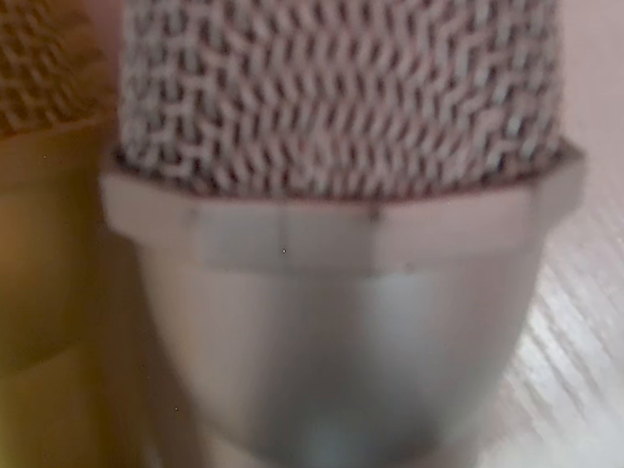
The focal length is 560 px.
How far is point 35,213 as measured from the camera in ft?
0.218

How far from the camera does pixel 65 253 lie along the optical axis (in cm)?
7.1

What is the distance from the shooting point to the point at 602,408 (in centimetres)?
10.1

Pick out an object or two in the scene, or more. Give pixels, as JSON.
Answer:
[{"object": "silver microphone", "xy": [340, 49]}]

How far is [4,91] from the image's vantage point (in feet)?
0.210

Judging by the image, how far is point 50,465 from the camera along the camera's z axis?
0.248 feet

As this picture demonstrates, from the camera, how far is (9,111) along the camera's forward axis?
0.211ft

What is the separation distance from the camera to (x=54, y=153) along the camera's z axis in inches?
2.61

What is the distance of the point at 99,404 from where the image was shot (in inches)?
3.13
